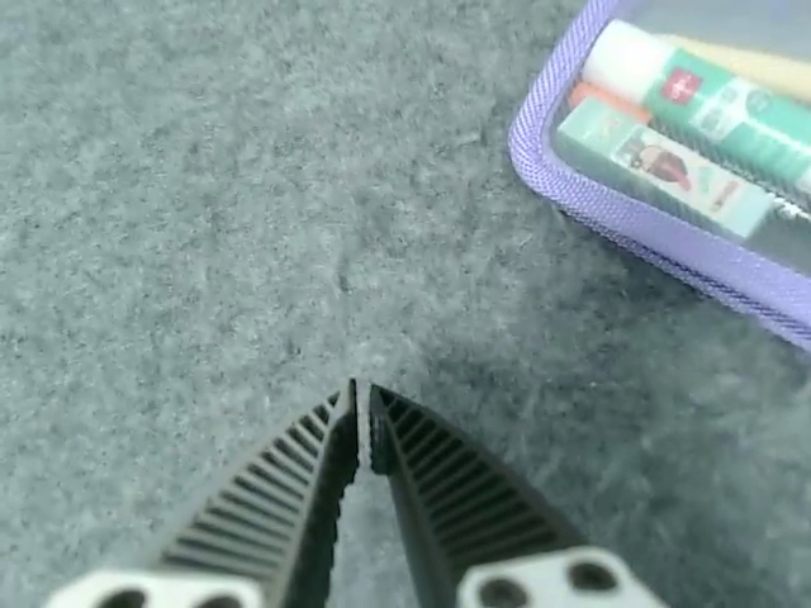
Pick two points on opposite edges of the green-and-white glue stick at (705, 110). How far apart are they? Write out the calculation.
Actual size ≈ 2.0 cm
Edges: (693, 136), (725, 70)
Size in the image = √((725 - 693)² + (136 - 70)²) = 73 px
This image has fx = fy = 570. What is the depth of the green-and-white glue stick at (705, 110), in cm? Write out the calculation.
Depth = focal length × actual size / size in the image = 570 × 2.0 / 73 = 15.6 cm
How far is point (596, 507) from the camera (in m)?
0.149
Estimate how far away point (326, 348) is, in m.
0.176
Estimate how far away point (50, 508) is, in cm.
17.2
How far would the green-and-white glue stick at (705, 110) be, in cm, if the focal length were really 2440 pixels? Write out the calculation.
Depth = focal length × actual size / size in the image = 2440 × 2.0 / 73 = 66.8 cm
